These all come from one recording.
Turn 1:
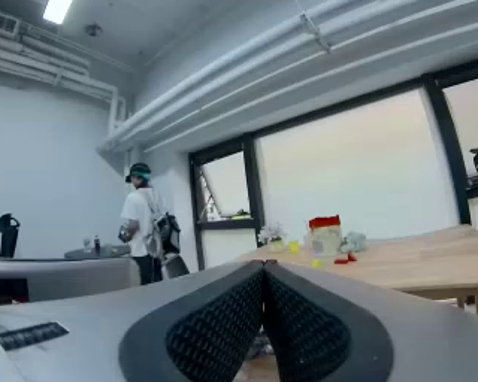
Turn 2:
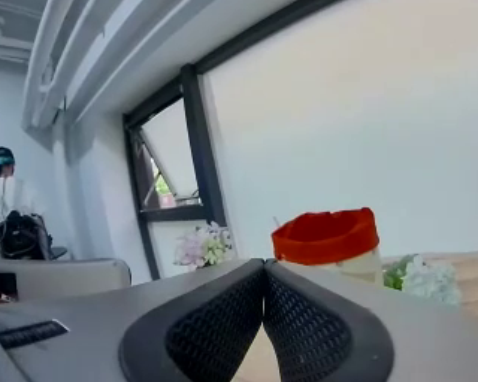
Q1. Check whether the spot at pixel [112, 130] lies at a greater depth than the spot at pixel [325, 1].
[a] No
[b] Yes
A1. [b]

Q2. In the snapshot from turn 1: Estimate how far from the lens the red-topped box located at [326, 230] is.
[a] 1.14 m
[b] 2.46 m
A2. [a]

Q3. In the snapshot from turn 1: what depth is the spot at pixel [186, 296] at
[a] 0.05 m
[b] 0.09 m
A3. [b]

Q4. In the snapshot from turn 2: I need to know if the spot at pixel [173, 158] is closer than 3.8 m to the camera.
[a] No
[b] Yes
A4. [b]

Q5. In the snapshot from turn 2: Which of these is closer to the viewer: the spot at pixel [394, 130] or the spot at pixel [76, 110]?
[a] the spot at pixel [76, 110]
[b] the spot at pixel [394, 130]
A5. [b]

